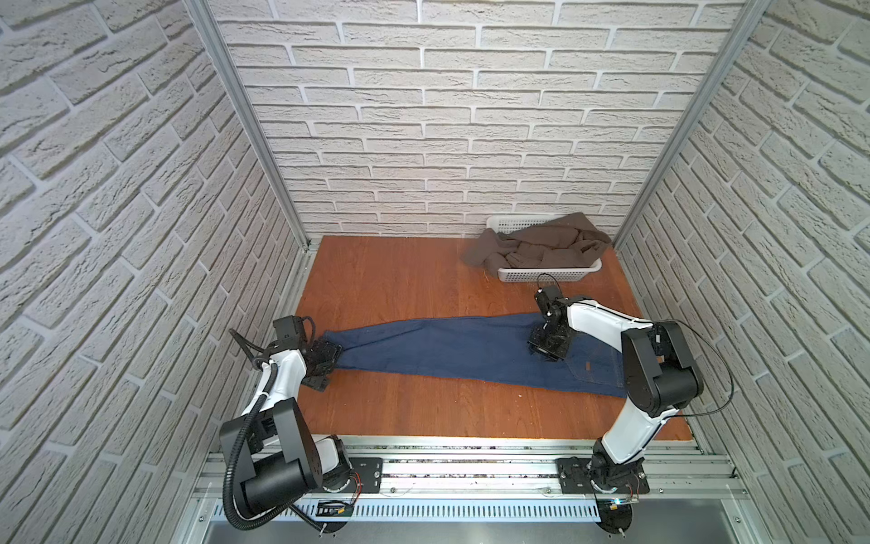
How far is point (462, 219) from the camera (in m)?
1.219
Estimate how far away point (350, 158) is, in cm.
101.9
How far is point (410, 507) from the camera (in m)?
0.719
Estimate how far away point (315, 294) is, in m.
1.085
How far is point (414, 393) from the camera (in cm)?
88.3
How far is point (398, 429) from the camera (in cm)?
82.1
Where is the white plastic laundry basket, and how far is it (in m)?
(503, 224), 1.203 m
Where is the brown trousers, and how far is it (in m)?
(571, 239), 1.151 m
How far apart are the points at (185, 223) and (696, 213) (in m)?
1.250
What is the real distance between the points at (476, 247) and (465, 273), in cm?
10.0
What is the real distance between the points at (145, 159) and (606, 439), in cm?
102.0
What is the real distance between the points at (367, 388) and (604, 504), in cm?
62.3
